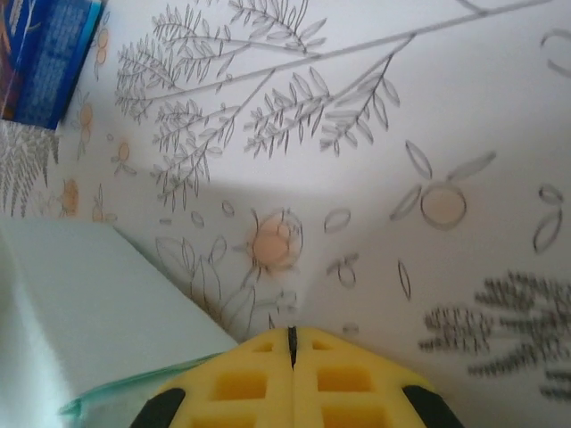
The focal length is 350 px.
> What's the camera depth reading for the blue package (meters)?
0.155 metres
